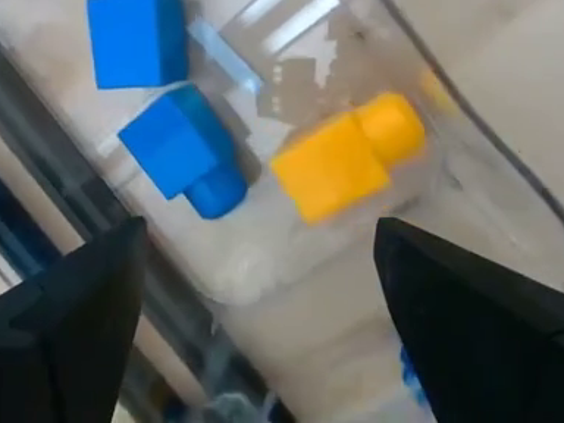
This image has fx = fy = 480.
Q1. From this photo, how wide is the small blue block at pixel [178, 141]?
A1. 41 mm

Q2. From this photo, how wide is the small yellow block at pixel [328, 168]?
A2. 38 mm

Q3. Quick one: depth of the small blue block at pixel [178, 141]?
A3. 204 mm

